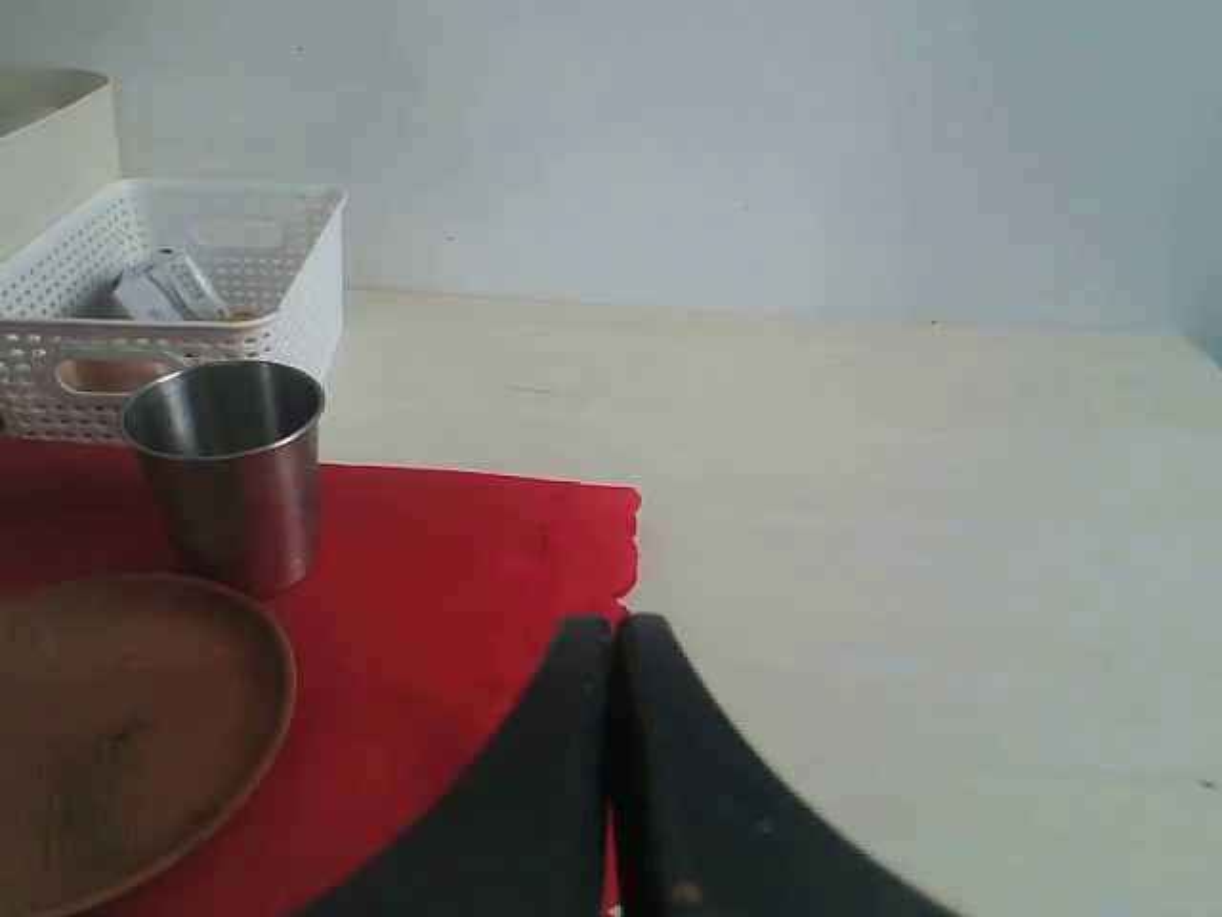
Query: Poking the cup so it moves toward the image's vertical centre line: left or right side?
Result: left
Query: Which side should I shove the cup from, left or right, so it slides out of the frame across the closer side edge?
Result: right
